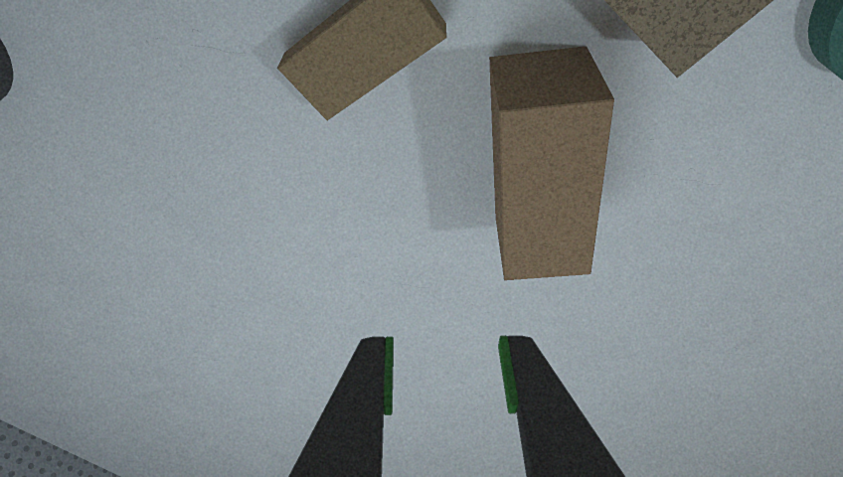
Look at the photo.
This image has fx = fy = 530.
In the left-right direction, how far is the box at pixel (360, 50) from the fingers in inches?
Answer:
left 1.5
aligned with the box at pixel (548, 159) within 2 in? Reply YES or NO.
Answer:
NO.
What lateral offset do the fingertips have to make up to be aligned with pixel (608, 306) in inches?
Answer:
right 7.1
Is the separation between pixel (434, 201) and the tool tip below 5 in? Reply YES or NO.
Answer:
NO.
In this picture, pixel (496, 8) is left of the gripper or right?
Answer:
right
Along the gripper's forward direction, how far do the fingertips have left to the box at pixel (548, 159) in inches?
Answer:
6.8
